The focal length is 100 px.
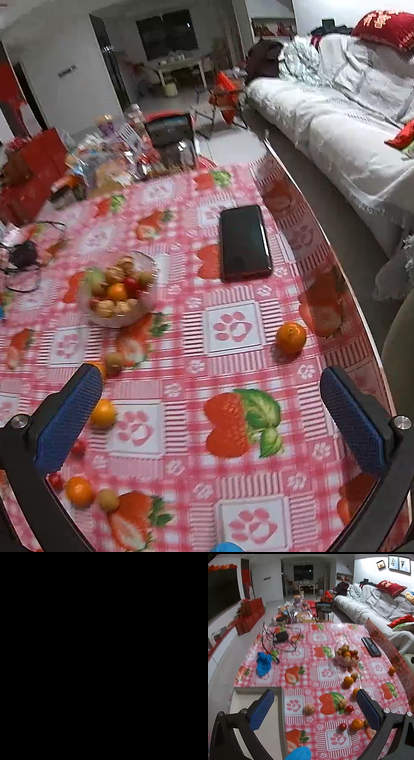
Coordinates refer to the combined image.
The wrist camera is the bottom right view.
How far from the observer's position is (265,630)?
22.30 inches

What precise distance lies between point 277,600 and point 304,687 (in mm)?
4683

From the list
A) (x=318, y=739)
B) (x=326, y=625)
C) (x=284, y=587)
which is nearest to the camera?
(x=318, y=739)

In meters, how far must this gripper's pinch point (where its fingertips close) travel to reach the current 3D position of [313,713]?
0.18

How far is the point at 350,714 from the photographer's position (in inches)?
9.70

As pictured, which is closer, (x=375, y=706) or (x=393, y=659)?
(x=375, y=706)

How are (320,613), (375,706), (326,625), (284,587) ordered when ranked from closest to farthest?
(375,706) → (326,625) → (320,613) → (284,587)

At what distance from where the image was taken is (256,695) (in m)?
0.29

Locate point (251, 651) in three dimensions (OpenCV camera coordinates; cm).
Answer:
(-31.0, -3.1, 44.4)

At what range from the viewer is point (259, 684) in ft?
1.09

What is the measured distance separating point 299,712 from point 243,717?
0.791 feet

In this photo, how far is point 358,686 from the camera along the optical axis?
318 mm

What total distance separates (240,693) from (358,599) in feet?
8.78

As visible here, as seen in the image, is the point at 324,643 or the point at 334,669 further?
the point at 324,643

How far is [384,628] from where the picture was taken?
0.89 metres

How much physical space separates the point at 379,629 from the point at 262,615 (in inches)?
111.68

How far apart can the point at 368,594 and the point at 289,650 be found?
2369 millimetres

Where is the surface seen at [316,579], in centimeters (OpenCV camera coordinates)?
(28.5, -461.7, 441.9)

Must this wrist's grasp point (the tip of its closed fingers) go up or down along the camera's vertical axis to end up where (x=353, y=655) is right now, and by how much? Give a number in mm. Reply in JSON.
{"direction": "up", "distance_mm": 47}

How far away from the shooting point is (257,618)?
2164 mm

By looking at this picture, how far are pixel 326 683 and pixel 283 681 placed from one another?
0.16 meters

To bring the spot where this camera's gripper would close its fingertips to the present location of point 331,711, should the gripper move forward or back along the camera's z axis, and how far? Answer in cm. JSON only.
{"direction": "forward", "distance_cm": 13.3}

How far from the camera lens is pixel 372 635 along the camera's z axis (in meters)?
0.55

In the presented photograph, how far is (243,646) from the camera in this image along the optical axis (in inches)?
56.42

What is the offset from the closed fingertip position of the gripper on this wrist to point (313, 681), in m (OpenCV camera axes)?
(0.003, 0.046, 0.212)

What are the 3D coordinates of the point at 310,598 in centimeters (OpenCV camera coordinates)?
(-5.1, -245.3, 356.4)

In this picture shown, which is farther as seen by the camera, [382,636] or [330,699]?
[382,636]
